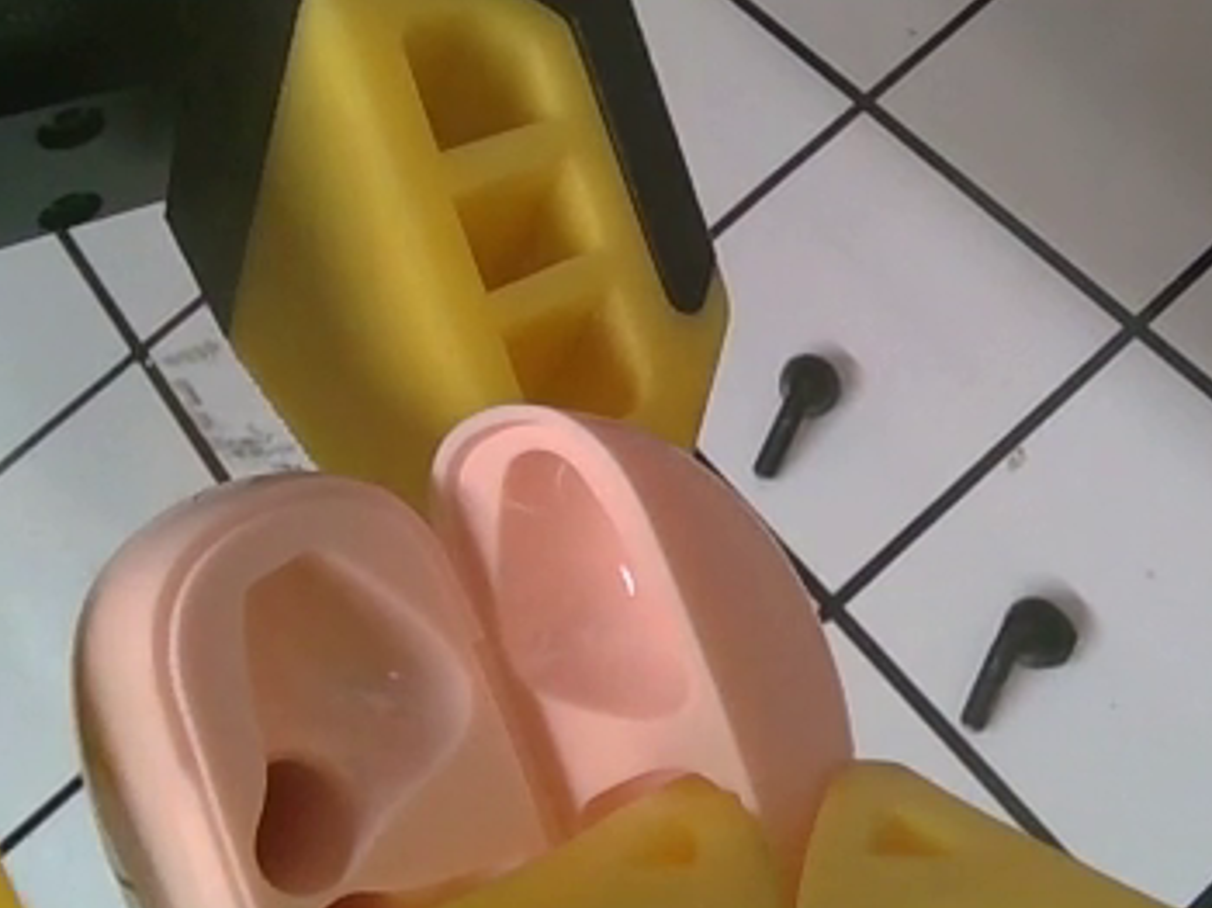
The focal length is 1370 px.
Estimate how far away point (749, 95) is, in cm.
38.9
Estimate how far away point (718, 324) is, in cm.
11.4
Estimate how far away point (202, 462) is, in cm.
37.9
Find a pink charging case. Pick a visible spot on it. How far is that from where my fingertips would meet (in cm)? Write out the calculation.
Where the fingertips would meet: pixel (791, 855), depth ≈ 9.3 cm
Pink charging case: pixel (351, 701), depth ≈ 9.1 cm
Ahead = object depth - fingertip depth = 9.1 - 9.3 = -0.2 cm
Right of the fingertips ≈ -2.9 cm
Down from the fingertips ≈ -1.1 cm
Distance = √(ahead² + right² + down²) = √((-0.2)² + (-2.9)² + (-1.1)²) = 3.1 cm
